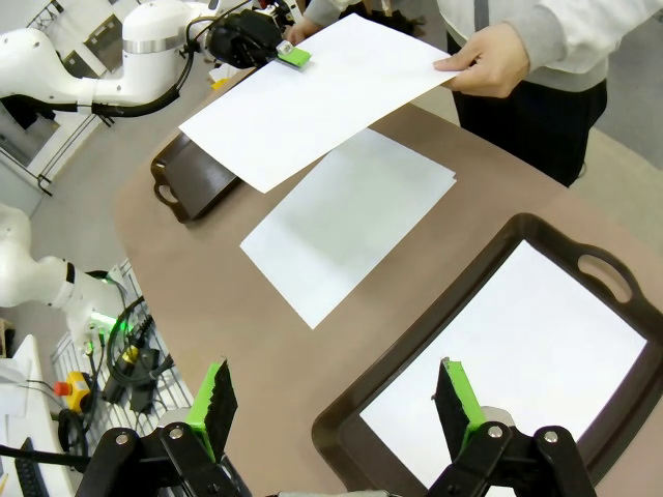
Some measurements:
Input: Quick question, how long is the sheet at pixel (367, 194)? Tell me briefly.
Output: Roughly 11.8 inches.
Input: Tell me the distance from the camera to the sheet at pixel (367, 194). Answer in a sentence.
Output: It's about 22.2 inches away.
